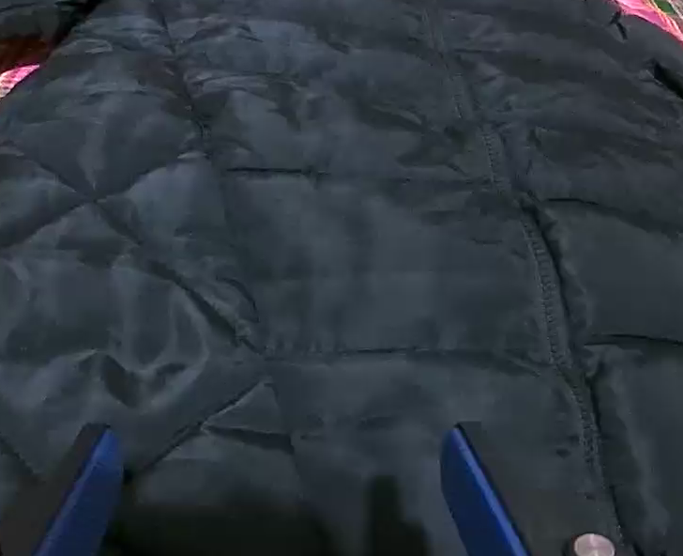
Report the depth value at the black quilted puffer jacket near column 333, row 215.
23.2 cm
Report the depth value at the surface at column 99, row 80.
25.1 cm
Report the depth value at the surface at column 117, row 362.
17.1 cm
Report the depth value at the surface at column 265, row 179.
23.8 cm
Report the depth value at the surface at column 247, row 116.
25.9 cm
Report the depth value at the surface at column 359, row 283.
21.6 cm
